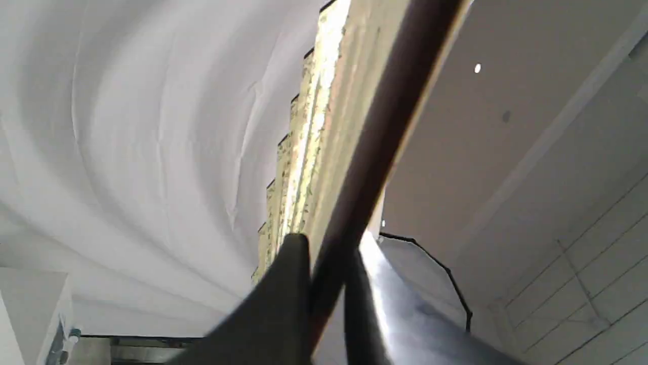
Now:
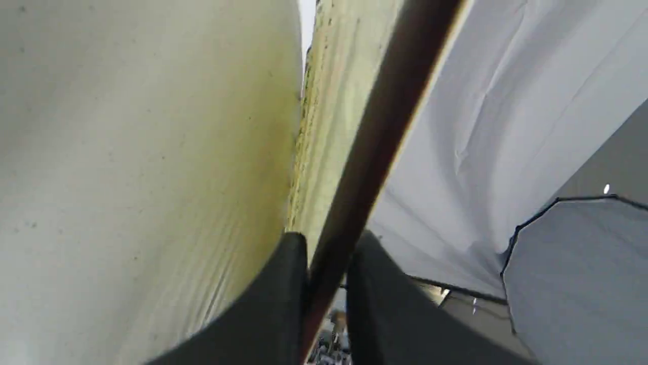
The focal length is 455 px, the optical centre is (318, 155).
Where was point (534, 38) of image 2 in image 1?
[269, 108]
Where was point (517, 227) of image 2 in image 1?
hidden
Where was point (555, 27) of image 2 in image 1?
[283, 99]
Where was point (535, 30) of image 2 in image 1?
[269, 102]
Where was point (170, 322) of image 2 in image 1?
out of view
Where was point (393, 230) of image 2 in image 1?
[182, 295]
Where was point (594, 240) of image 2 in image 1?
hidden
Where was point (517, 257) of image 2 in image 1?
hidden
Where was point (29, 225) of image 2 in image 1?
out of view
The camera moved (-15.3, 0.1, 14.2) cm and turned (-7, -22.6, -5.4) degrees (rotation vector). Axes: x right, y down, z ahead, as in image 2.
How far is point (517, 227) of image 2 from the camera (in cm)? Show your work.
In image 1: hidden, so can't triangulate
Estimated depth ≈ 213.3 cm
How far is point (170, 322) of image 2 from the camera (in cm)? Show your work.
In image 1: out of view, so can't triangulate
Estimated depth ≈ 20.5 cm
